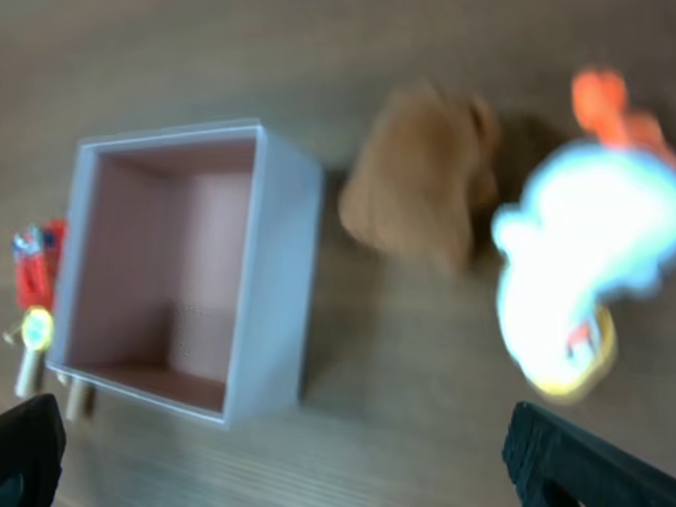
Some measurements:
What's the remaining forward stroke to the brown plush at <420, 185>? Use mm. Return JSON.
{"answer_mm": 178}

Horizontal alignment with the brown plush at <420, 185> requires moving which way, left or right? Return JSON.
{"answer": "right"}

